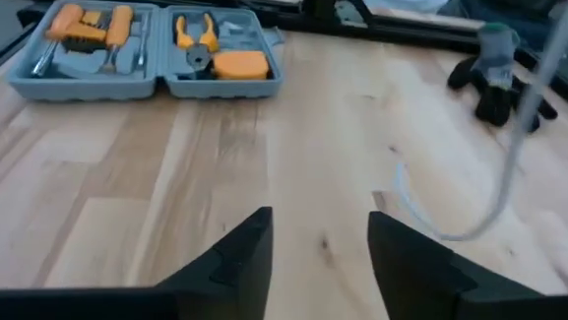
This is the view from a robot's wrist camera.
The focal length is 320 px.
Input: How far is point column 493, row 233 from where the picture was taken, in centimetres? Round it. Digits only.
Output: 25
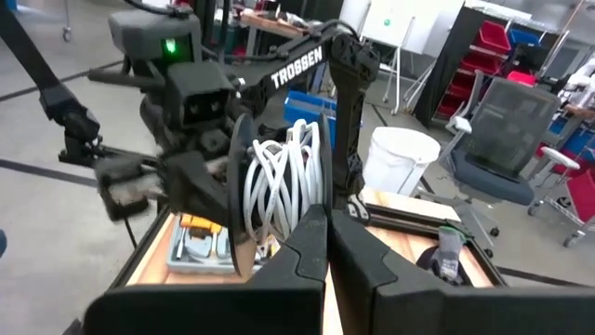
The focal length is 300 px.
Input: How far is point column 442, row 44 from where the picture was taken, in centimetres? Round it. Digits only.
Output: 441
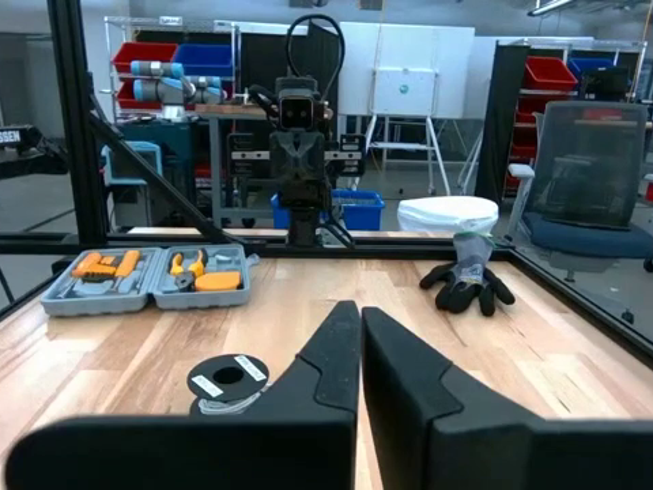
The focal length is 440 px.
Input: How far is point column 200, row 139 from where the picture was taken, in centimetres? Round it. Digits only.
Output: 255
